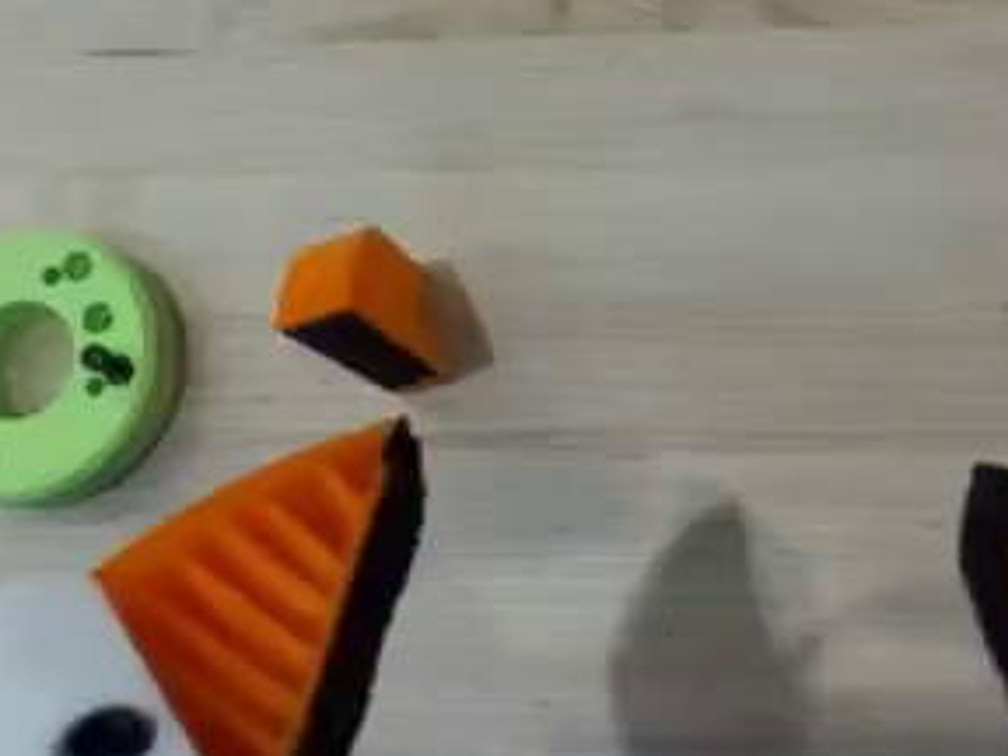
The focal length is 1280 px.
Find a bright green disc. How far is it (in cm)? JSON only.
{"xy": [50, 456], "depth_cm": 39.2}
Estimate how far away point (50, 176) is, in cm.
43.1
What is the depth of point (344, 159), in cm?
41.9
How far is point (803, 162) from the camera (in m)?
0.400
